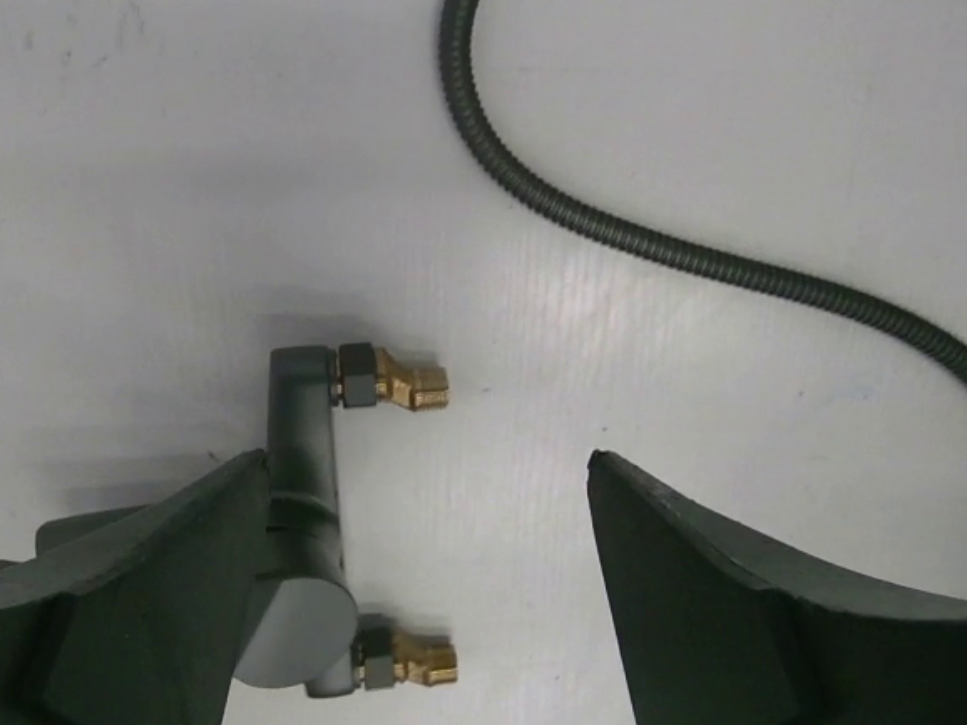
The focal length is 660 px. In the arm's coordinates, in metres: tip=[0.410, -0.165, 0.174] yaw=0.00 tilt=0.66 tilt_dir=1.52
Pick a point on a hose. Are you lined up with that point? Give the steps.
Hose: at (644, 243)
Spot straight below the gripper: (419, 350)
Error right in the picture ≈ 0.098 m
Error up in the picture ≈ 0.049 m
Picture right, in the arm's axes = (cos(yaw), sin(yaw)) = (cos(0.00), sin(0.00)) = (1.000, 0.000)
Picture up, in the arm's axes = (-sin(yaw), cos(yaw)) = (0.000, 1.000)
Move = error right × picture right + error up × picture up = 0.098 × (1.000, 0.000) + 0.049 × (0.000, 1.000) = (0.098, 0.049) m
New position = tip + move = (0.410, -0.165) + (0.098, 0.049) = (0.508, -0.116) m
Distance to move = √(0.098² + 0.049²) = 0.110 m
Lined up (within 0.02 m)? 0.110 ≥ 0.02, so no
